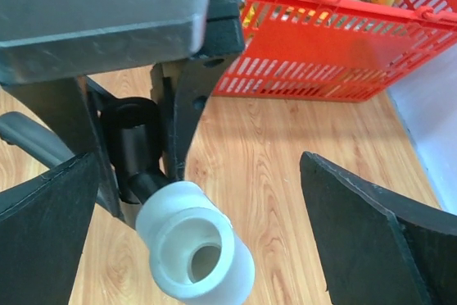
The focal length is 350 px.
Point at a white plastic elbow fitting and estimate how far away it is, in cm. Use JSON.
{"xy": [200, 257], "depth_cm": 14.5}
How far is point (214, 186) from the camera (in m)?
0.489
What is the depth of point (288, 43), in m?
0.468
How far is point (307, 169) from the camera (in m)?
0.150
